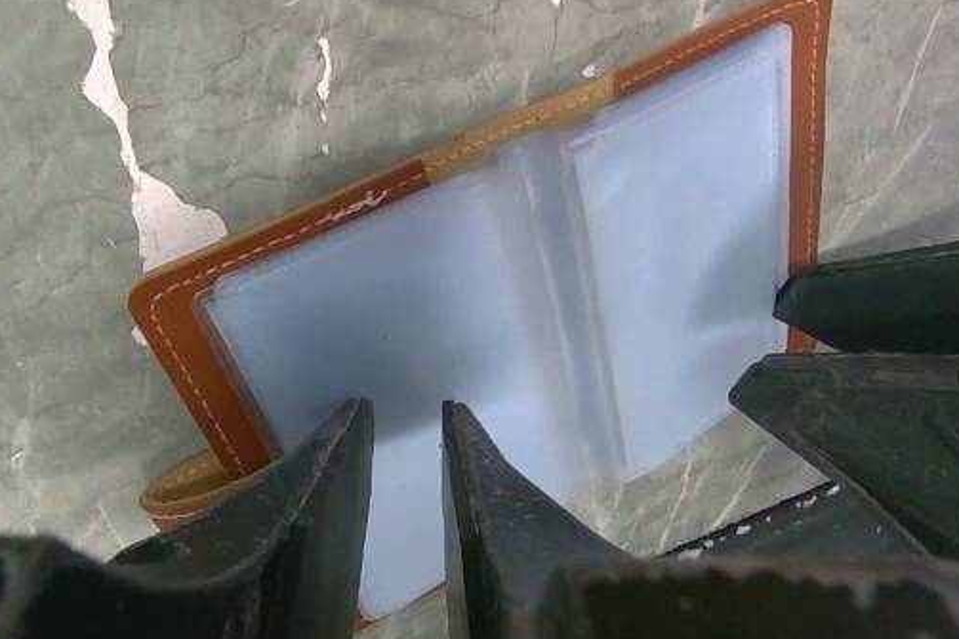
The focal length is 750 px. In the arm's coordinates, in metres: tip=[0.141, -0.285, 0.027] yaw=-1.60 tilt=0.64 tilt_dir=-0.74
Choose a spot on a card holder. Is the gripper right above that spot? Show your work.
Card holder: pixel (591, 258)
Going straight down, the gripper lands at: (407, 387)
Error right in the image: about 0.046 m
Error up in the image: about 0.023 m
Image right, in the arm's axes = (cos(yaw), sin(yaw)) = (cos(-1.60), sin(-1.60)) = (-0.029, -1.000)
Image up, in the arm's axes = (-sin(yaw), cos(yaw)) = (1.000, -0.029)
Move = error right * image right + error up * image up = 0.046 * (-0.029, -1.000) + 0.023 * (1.000, -0.029) = (0.022, -0.047) m
Target = tip + move = (0.141, -0.285) + (0.022, -0.047) = (0.163, -0.332) m
Length of the move = sqrt(0.022^2 + (-0.047)^2) = 0.052 m
Lined up (within 0.02 m)? 0.052 >= 0.02, so no
